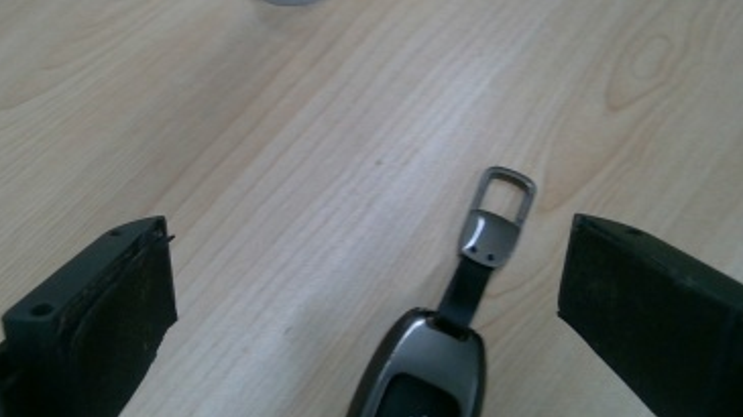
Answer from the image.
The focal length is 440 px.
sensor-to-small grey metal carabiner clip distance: 16.9 centimetres
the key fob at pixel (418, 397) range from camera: 14.6 centimetres
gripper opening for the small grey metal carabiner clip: 2.0 centimetres
